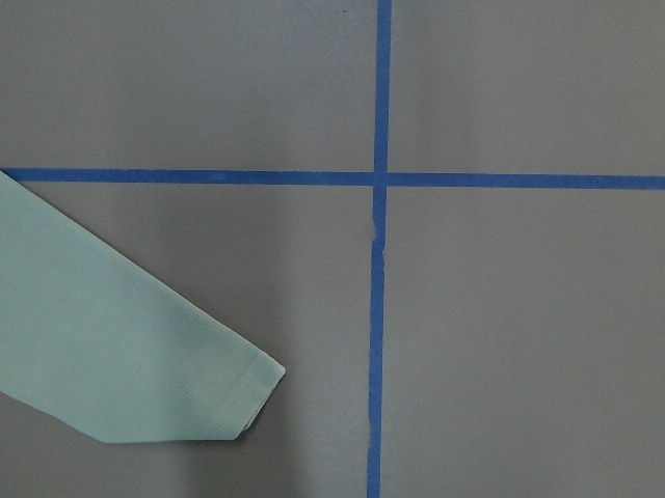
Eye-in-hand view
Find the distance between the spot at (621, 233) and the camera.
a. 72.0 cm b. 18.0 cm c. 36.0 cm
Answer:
c. 36.0 cm
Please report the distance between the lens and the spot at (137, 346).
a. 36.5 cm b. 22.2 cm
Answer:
a. 36.5 cm
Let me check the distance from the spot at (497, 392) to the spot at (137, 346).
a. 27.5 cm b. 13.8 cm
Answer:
a. 27.5 cm
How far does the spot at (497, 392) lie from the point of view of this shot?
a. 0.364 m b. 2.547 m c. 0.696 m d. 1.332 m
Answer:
a. 0.364 m
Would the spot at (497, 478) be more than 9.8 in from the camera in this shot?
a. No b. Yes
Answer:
b. Yes
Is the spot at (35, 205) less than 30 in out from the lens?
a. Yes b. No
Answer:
a. Yes
